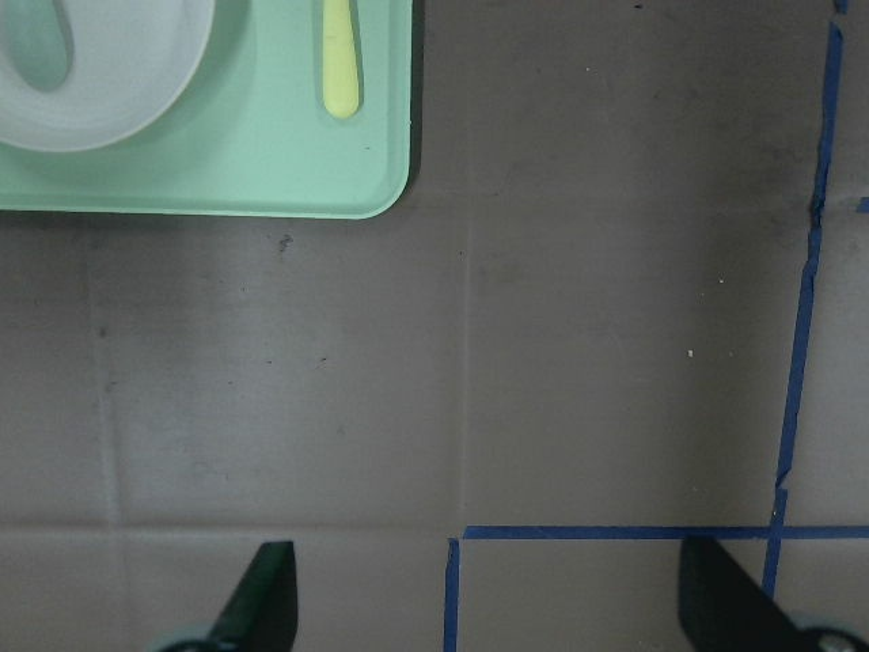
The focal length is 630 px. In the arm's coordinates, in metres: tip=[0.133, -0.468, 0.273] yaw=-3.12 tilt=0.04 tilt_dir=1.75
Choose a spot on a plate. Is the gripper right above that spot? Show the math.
Plate: at (137, 48)
Going straight down, the gripper lands at: (453, 357)
Gap right in the image ≈ -0.195 m
Gap up in the image ≈ 0.201 m
Image right, in the arm's axes = (cos(yaw), sin(yaw)) = (cos(-3.12), sin(-3.12)) = (-1.000, -0.022)
Image up, in the arm's axes = (-sin(yaw), cos(yaw)) = (0.022, -1.000)
Move = gap right × image right + gap up × image up = -0.195 × (-1.000, -0.022) + 0.201 × (0.022, -1.000) = (0.199, -0.197) m
New position = tip + move = (0.133, -0.468) + (0.199, -0.197) = (0.332, -0.665) m
Length of the move = √(0.199² + (-0.197)²) = 0.280 m
Lined up (within 0.02 m)? 0.280 ≥ 0.02, so no
